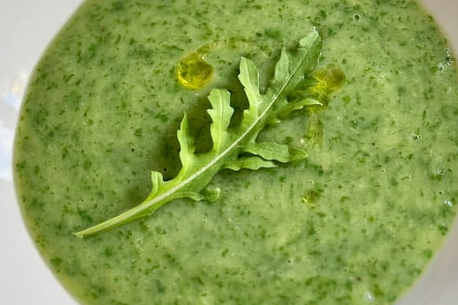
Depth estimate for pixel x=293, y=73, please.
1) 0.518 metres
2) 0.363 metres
1
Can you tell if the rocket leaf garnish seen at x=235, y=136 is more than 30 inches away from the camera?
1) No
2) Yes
1
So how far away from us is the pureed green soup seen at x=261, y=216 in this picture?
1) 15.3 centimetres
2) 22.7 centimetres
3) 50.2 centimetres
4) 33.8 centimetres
3
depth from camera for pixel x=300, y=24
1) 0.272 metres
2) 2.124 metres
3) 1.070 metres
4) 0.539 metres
4
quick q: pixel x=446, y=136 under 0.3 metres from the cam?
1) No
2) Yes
1
